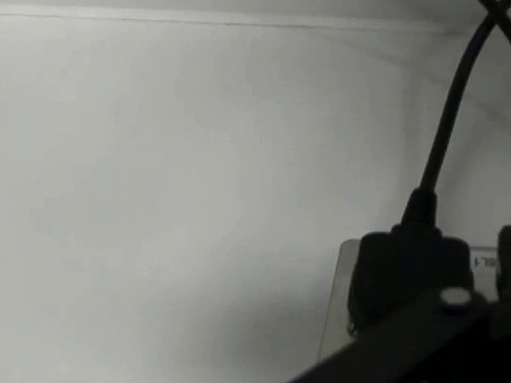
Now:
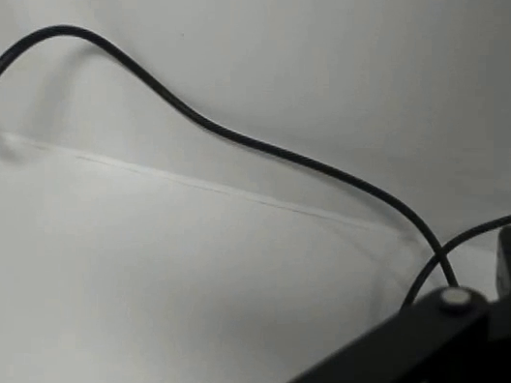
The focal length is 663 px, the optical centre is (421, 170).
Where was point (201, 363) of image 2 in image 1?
[147, 225]
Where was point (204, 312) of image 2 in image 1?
[150, 161]
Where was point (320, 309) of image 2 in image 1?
[326, 133]
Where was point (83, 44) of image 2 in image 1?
out of view
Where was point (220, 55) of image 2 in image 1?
out of view
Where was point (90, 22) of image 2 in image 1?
out of view
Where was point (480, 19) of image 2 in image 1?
out of view
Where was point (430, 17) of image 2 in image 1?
out of view
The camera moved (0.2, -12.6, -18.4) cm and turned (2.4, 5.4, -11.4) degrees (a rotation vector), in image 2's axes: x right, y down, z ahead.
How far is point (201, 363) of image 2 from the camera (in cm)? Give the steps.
Same point in image 1: (147, 225)
Lens distortion: small
Corrected for the turn = (147, 225) rotated by (-2.4, -5.4, 11.4) degrees = (61, 192)
Disparity in y = 192 - 363 = -171 px
Pixels from centre = 192 - 170 = 22 px
Depth = (focal length * move down - pixels from centre * move ahead) / disparity = (663 * (-12.6) - 22 * (-18.4)) / (-171) = (-8353.8 - (-404.8)) / (-171) = -7949 / (-171) = 46.5 cm
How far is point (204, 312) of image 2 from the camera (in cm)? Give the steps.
Same point in image 1: (150, 161)
Lens distortion: small
Corrected for the turn = (150, 161) rotated by (-2.4, -5.4, 11.4) degrees = (80, 127)
Disparity in y = 127 - 312 = -185 px
Pixels from centre = 127 - 170 = -43 px
Depth = (focal length * move down - pixels from centre * move ahead) / disparity = (663 * (-12.6) - (-43) * (-18.4)) / (-185) = (-8353.8 - 791.2) / (-185) = -9145 / (-185) = 49.4 cm
